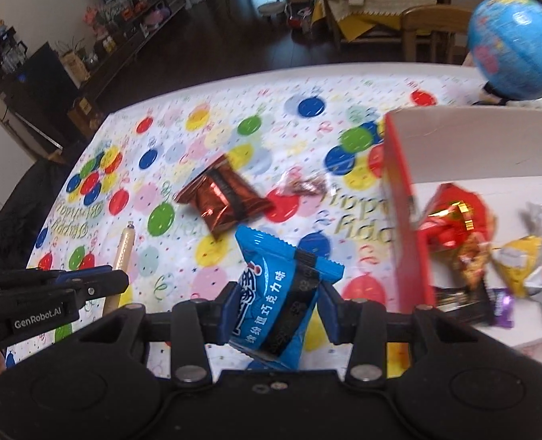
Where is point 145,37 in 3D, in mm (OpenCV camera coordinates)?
(-1427, -2046, 2691)

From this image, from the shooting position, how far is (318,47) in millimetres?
1915

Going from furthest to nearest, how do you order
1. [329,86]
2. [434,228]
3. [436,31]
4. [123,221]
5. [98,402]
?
[436,31] → [329,86] → [123,221] → [434,228] → [98,402]

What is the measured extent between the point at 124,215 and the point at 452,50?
0.882 m

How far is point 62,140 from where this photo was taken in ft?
6.188

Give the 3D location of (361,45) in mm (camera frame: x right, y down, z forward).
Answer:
(619, -1218, 1760)

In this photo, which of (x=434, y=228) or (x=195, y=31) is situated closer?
(x=434, y=228)

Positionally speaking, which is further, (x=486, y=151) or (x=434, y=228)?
(x=486, y=151)

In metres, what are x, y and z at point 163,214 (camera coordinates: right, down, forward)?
(-0.150, -0.007, 0.395)

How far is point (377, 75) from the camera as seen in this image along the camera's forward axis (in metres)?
0.448

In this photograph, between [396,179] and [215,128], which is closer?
[396,179]

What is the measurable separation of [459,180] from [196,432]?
14.50 inches

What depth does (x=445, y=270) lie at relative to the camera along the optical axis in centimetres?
25.8

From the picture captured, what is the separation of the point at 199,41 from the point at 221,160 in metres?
2.795

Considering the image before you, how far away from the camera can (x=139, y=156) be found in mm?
485

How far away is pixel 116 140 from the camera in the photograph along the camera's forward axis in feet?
1.766

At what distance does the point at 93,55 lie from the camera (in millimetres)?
2193

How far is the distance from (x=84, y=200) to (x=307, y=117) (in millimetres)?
414

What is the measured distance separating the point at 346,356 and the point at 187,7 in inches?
185.93

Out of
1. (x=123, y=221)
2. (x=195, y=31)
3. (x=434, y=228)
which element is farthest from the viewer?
(x=195, y=31)

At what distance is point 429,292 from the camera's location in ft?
0.524

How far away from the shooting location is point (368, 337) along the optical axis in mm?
74

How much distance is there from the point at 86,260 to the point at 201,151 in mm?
247
